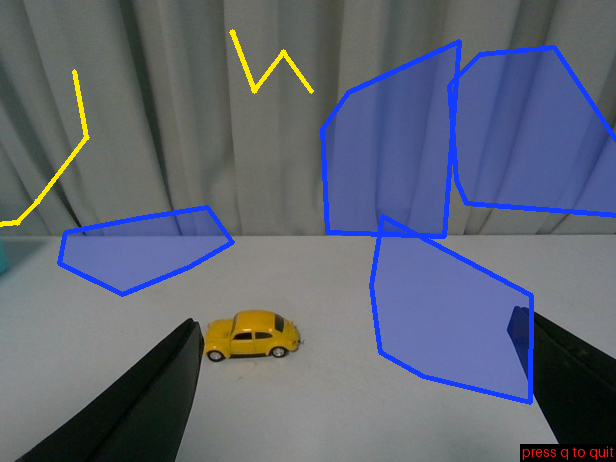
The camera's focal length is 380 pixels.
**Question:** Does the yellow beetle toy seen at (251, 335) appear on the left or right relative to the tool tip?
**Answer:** The yellow beetle toy seen at (251, 335)? left.

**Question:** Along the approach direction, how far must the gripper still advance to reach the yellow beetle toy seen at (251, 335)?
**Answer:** Roughly 211 mm ahead of the tips.

